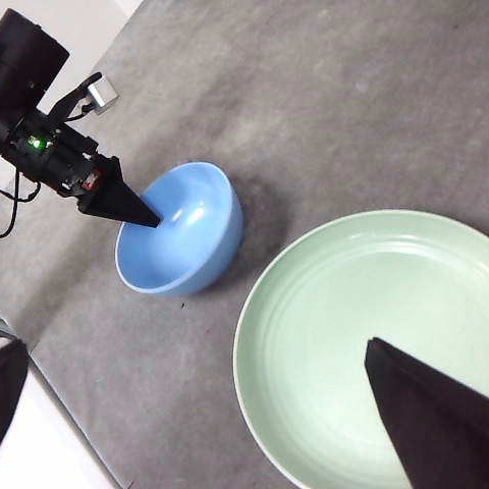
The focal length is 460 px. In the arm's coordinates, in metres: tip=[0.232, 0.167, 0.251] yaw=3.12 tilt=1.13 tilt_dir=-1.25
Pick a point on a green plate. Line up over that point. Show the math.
Green plate: pixel (418, 280)
Going straight down, the gripper lands at: (419, 485)
Gap right in the image: about 0.036 m
Gap up in the image: about 0.124 m
Image right, in the arm's axes = (cos(yaw), sin(yaw)) = (cos(3.12), sin(3.12)) = (-1.000, 0.022)
Image up, in the arm's axes = (-sin(yaw), cos(yaw)) = (-0.022, -1.000)
Move = gap right * image right + gap up * image up = 0.036 * (-1.000, 0.022) + 0.124 * (-0.022, -1.000) = (-0.039, -0.123) m
New position = tip + move = (0.232, 0.167) + (-0.039, -0.123) = (0.193, 0.044) m
Length of the move = sqrt((-0.039)^2 + (-0.123)^2) = 0.129 m
Lined up before moving (within 0.02 m)? 0.129 >= 0.02, so no
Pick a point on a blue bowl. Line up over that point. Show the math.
Blue bowl: pixel (175, 259)
Going straight down, the gripper lands at: (419, 485)
Gap right in the image: about -0.166 m
Gap up in the image: about 0.213 m
Image right, in the arm's axes = (cos(yaw), sin(yaw)) = (cos(3.12), sin(3.12)) = (-1.000, 0.022)
Image up, in the arm's axes = (-sin(yaw), cos(yaw)) = (-0.022, -1.000)
Move = gap right * image right + gap up * image up = -0.166 * (-1.000, 0.022) + 0.213 * (-0.022, -1.000) = (0.161, -0.217) m
New position = tip + move = (0.232, 0.167) + (0.161, -0.217) = (0.393, -0.050) m
Length of the move = sqrt(0.161^2 + (-0.217)^2) = 0.270 m
Lined up before moving (within 0.02 m)? 0.270 >= 0.02, so no
